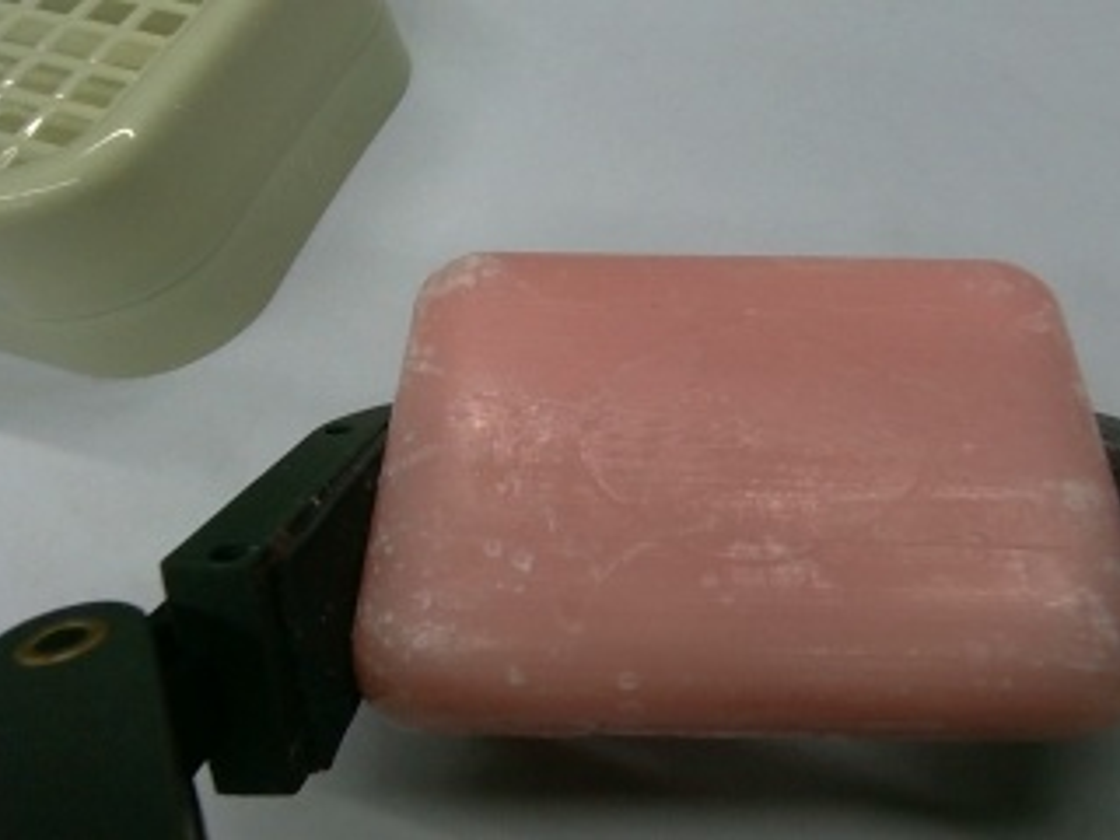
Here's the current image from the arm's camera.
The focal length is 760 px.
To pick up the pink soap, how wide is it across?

Approximately 4.5 centimetres

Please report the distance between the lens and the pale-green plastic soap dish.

Approximately 9.4 centimetres

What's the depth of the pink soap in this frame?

Approximately 6.4 centimetres

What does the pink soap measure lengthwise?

Approximately 6.5 centimetres

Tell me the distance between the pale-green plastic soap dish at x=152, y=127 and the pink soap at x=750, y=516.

Approximately 8.9 centimetres

